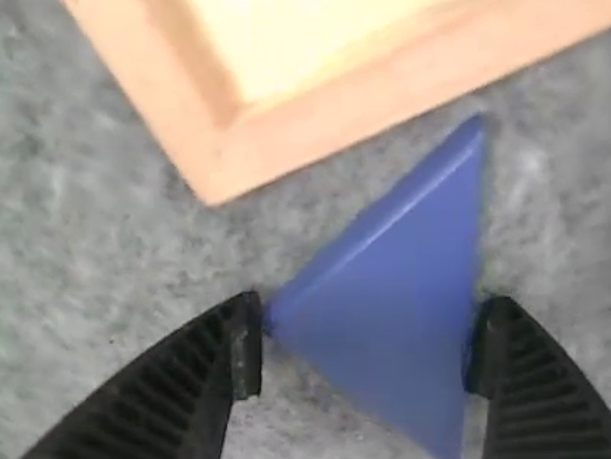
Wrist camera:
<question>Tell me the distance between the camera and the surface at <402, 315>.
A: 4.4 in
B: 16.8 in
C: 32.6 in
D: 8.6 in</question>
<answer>A</answer>
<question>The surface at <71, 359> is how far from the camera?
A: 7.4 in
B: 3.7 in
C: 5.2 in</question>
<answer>C</answer>
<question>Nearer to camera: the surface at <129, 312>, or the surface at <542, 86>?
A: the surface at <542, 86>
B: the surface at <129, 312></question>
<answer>A</answer>
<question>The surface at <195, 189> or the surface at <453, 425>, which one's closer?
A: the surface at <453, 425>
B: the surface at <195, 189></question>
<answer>B</answer>
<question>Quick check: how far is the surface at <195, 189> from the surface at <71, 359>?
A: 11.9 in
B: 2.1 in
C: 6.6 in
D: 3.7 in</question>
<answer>B</answer>
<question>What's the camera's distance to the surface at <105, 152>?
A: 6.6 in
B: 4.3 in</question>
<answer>B</answer>
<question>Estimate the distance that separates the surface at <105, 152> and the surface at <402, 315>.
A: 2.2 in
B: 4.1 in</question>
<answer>A</answer>
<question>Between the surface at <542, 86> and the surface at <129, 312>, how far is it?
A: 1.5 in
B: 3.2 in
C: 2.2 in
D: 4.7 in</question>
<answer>B</answer>
